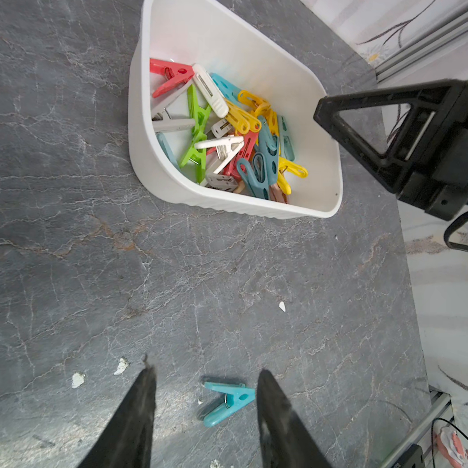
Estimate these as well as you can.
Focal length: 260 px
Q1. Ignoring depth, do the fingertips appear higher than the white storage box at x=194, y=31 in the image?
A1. no

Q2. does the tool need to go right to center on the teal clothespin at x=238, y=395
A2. yes

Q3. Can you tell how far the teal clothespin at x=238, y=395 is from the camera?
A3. 23.7 cm

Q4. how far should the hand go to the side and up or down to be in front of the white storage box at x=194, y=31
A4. 0.9 cm to the left, then 13.2 cm up

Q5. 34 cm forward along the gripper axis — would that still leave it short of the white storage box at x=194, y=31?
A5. no

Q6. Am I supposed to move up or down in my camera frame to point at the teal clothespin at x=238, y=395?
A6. down

